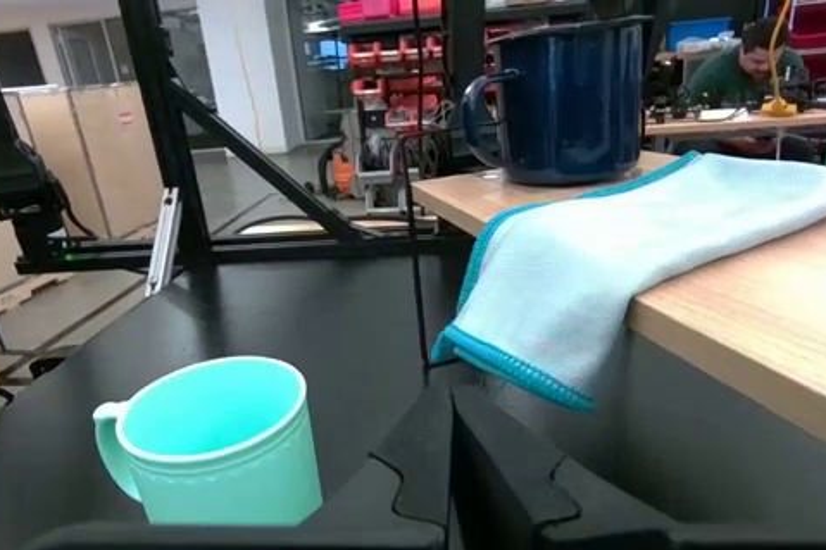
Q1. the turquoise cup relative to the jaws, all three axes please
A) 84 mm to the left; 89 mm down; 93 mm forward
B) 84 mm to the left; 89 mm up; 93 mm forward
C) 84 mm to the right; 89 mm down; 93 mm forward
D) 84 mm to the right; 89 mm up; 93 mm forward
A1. A)

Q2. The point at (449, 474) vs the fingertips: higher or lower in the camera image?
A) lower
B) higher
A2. A)

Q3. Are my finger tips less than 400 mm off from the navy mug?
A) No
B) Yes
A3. B)

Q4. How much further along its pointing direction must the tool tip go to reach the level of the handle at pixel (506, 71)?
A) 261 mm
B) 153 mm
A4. A)

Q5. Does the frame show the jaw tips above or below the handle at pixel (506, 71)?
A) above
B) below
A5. B)

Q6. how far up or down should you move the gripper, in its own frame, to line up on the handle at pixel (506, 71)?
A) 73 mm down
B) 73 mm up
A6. B)

